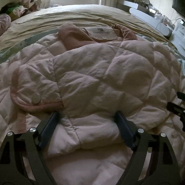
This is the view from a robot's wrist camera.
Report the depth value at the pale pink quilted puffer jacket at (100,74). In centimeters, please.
Approximately 11.1 centimeters.
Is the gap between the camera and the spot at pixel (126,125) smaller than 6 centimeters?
no
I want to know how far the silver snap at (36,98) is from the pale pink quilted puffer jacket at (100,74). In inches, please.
It's about 3.6 inches.
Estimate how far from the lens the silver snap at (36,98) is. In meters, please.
Close to 0.098 meters.
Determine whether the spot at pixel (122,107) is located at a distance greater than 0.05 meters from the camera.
yes
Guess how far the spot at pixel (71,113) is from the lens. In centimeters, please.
Somewhere near 10.2 centimeters.
